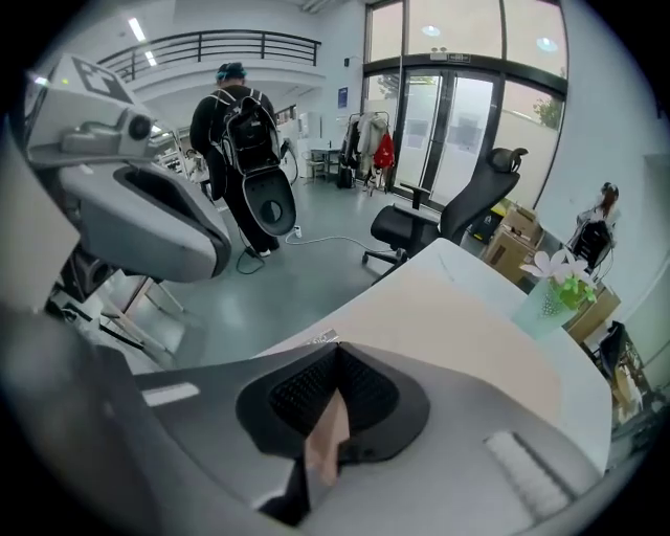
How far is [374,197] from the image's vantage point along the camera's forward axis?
2569mm

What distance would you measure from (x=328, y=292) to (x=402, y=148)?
277.5 cm

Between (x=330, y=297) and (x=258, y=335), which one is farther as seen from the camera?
(x=330, y=297)

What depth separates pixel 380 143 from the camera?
6.890 ft

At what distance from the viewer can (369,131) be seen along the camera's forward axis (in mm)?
2054

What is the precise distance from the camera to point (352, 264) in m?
1.347

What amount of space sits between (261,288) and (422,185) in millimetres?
2830

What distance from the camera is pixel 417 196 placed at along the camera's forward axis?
1.050 m

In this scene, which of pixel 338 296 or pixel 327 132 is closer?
pixel 338 296

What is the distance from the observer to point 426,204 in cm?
244.6

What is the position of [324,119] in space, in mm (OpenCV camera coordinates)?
(-308, -3237, 2774)

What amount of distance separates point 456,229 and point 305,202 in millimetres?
2114

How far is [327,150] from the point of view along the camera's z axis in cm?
287.5

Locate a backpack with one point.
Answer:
[245, 130]

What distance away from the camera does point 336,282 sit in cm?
121.0

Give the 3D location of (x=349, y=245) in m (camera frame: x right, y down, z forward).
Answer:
(0.112, -0.193, 1.542)

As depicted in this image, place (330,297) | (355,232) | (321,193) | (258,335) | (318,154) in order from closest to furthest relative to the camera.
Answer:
1. (258,335)
2. (330,297)
3. (355,232)
4. (321,193)
5. (318,154)

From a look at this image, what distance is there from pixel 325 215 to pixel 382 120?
1.814 meters
